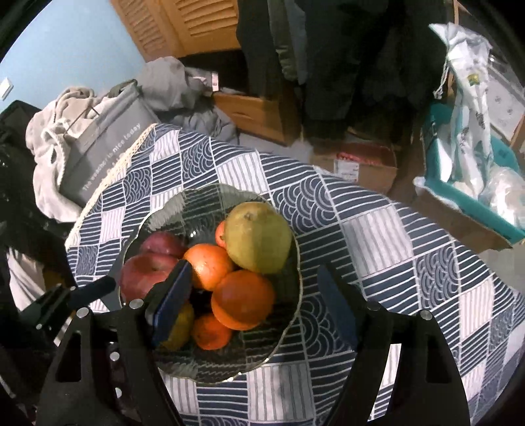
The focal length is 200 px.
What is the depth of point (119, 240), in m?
0.320
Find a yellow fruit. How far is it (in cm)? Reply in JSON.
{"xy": [258, 235], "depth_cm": 16.6}
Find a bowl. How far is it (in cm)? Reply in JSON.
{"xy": [192, 213], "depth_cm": 29.5}
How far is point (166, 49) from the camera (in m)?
0.591
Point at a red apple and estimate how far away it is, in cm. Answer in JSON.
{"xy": [146, 269], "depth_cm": 15.9}
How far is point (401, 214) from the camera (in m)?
0.197
